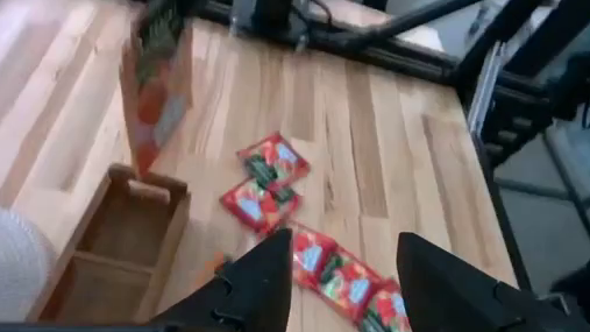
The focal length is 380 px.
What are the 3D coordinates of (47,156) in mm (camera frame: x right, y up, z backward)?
(-258, 9, -408)

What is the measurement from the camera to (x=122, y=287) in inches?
13.39

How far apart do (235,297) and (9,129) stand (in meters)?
0.458

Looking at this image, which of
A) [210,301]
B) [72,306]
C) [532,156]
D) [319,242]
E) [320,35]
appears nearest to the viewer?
[210,301]

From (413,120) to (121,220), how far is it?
453 mm

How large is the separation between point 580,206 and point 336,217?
215.6 centimetres

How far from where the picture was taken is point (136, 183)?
0.366 m

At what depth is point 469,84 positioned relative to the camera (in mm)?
674

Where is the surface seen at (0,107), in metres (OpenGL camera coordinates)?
(-0.316, 0.062, -0.428)

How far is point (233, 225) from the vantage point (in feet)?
1.370

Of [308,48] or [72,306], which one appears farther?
[308,48]

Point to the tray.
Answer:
[165,224]

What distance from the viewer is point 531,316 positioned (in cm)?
5.8

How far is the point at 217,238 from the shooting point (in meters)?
0.403

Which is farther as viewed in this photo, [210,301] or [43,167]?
[43,167]

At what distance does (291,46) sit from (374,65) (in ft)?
0.500

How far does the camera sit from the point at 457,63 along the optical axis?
2.241ft

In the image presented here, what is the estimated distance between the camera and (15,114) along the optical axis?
0.428m
